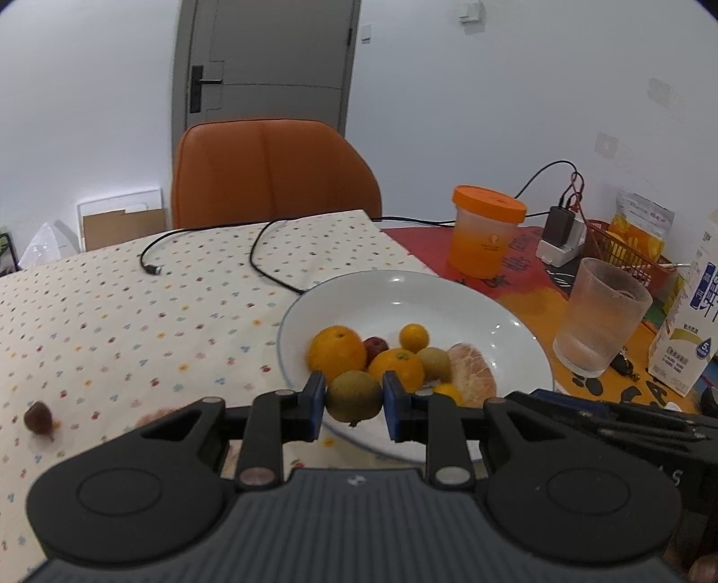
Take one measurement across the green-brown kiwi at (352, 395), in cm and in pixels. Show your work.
Actual size ≈ 2.1 cm
Edges: (342, 373), (363, 420)
Apparent size = √((363 − 342)² + (420 − 373)²) = 51 px
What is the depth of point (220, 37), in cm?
105.5
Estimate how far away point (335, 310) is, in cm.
27.5
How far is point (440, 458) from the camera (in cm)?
6.7
